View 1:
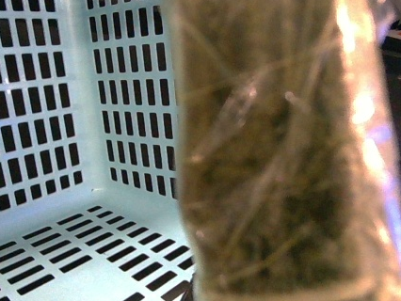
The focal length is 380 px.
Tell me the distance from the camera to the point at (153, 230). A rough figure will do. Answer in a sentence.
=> The depth is 32 cm.
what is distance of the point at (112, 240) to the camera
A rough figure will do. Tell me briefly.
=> About 31 cm.
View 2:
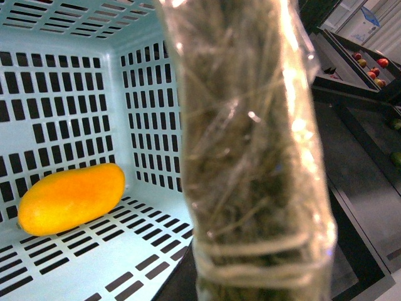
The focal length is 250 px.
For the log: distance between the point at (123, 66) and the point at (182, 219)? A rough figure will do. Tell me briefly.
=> Around 21 cm, point to point.
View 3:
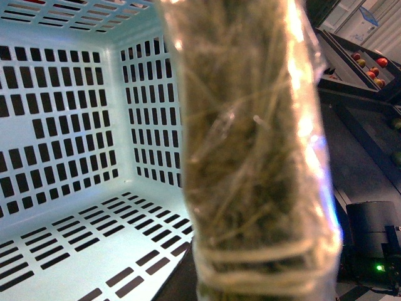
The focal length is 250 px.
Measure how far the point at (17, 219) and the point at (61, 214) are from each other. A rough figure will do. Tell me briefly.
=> Looks like 5 cm.
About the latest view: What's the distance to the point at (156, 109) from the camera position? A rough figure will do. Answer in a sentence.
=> That's 33 cm.
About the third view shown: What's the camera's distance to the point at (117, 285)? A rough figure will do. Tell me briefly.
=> Estimated at 22 cm.
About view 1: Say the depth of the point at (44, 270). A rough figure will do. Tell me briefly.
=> Roughly 28 cm.
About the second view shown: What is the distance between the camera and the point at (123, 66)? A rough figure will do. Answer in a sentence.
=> The depth is 33 cm.
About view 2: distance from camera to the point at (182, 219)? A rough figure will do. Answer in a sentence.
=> I'd estimate 29 cm.
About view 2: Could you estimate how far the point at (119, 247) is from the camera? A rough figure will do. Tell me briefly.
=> About 26 cm from the camera.
